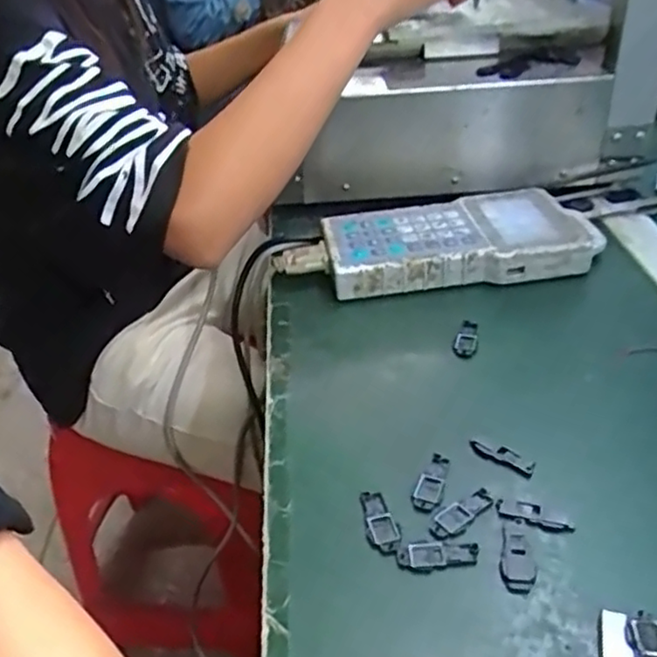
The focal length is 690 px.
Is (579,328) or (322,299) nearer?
(579,328)

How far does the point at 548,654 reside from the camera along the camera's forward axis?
0.305 meters

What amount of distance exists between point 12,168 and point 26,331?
0.707ft

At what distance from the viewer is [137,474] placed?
842mm

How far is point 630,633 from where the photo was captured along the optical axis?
0.302m

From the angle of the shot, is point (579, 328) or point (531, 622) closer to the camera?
point (531, 622)

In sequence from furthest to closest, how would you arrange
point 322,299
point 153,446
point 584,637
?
point 153,446
point 322,299
point 584,637

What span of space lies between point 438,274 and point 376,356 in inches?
3.58

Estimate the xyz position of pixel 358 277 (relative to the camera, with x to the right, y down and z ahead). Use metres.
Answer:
(0.023, -0.039, 0.521)

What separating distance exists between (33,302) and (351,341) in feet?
1.298

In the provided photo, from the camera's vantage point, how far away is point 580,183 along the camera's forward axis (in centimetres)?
63.0

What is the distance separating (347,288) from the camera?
529mm

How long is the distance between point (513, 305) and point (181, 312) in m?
0.414

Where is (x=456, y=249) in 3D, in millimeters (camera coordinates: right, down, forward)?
(98, -61, 531)

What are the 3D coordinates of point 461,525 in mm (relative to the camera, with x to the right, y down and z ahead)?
(70, 103, 361)

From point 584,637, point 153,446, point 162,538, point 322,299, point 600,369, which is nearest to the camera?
point 584,637

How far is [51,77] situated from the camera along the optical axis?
534 mm

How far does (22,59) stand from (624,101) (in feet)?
1.635

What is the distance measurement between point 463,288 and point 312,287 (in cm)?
11.9

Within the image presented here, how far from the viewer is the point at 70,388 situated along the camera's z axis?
0.777m

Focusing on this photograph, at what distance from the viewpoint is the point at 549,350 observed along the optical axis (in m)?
0.478

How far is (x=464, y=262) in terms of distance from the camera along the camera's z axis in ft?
1.735

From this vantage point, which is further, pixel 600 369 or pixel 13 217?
pixel 13 217
